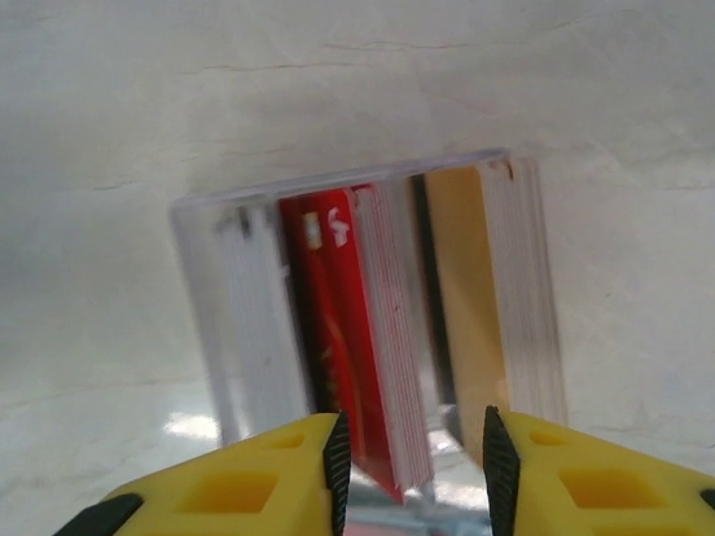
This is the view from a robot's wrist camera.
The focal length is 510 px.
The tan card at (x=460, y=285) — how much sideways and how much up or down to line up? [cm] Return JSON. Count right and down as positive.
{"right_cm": 1.1, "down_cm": -0.7}
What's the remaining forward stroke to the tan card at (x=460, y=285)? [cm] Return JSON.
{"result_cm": 4.3}
